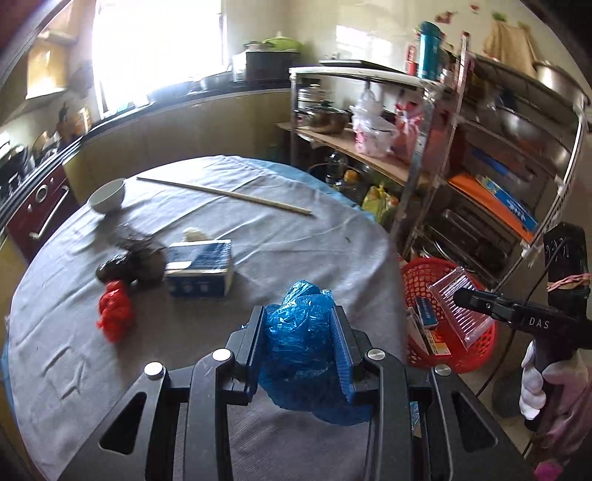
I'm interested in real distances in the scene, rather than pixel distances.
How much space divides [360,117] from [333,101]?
34.27 inches

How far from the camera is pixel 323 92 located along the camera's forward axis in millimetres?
1093

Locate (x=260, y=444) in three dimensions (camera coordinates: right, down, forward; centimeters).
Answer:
(-3.3, 18.0, 15.7)

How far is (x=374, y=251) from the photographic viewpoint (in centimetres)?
32.7

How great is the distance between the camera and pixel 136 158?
1.103m

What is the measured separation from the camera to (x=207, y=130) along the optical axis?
1.245m

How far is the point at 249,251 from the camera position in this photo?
1.100 ft

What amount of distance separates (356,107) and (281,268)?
0.621 m

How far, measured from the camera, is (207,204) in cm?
42.5

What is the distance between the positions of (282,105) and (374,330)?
5.242 ft

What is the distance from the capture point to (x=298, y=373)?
3.92 inches

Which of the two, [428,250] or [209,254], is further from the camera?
[428,250]

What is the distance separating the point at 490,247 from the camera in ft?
1.746

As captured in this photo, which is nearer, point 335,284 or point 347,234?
point 335,284

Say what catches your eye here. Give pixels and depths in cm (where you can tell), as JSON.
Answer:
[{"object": "white bowl", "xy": [107, 194]}, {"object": "long wooden stick", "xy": [241, 197], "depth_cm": 44.1}, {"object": "red plastic bag", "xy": [115, 311], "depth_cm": 20.6}, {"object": "metal shelf rack", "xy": [463, 148], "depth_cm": 57.1}, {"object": "dark bag", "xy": [130, 265], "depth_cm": 25.7}, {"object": "crumpled blue plastic bag", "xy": [302, 344], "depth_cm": 10.2}]

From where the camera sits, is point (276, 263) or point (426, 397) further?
point (276, 263)

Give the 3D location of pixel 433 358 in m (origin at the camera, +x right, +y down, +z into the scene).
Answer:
(0.199, 0.150, 0.258)

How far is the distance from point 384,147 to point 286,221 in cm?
47.5
